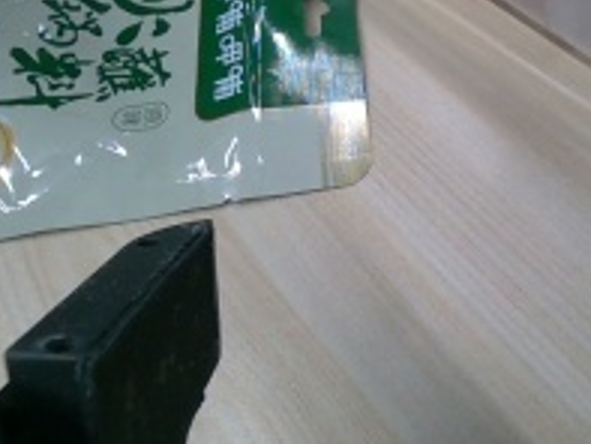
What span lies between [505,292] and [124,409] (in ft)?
0.333

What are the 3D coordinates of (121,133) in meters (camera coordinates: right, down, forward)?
(-0.050, -0.026, 0.201)

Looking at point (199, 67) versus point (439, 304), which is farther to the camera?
point (199, 67)

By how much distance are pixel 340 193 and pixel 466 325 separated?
0.050m

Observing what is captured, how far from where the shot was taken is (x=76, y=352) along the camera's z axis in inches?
2.61

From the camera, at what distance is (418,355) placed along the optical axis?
0.484 ft

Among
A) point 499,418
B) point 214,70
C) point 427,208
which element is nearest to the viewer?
point 499,418

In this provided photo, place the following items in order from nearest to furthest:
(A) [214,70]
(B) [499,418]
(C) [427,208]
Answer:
(B) [499,418] < (C) [427,208] < (A) [214,70]

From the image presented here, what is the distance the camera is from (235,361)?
0.523ft

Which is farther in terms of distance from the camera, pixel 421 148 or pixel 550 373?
pixel 421 148

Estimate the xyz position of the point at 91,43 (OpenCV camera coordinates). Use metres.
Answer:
(-0.064, -0.057, 0.218)

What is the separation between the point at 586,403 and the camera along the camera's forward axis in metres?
0.132

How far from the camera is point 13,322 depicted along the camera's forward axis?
7.22 inches

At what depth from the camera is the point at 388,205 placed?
6.62 inches

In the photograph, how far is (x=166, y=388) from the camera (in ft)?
0.269

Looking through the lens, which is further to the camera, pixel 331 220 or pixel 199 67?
pixel 199 67

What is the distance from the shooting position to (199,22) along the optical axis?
0.692 feet

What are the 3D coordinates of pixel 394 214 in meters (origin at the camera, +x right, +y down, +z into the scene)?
(0.026, -0.002, 0.167)

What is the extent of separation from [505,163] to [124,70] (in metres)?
0.121

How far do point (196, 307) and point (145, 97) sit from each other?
5.05 inches

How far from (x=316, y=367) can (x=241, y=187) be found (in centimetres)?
5.5

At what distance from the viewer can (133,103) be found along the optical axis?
0.205 m

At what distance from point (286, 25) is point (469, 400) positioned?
124 millimetres
